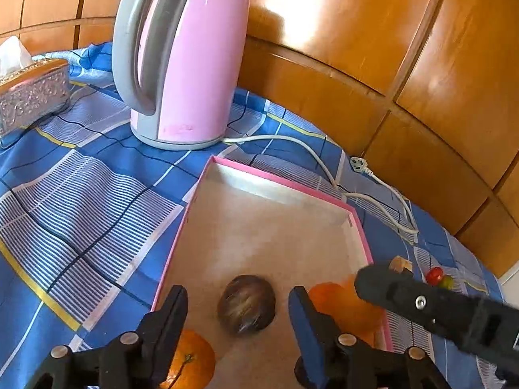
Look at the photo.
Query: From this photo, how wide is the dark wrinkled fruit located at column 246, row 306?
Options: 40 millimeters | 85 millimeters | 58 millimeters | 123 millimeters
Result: 40 millimeters
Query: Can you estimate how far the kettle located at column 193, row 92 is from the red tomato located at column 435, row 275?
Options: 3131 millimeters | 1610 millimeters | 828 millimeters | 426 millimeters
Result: 426 millimeters
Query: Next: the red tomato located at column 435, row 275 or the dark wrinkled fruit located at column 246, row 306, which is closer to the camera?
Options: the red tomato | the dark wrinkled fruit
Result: the dark wrinkled fruit
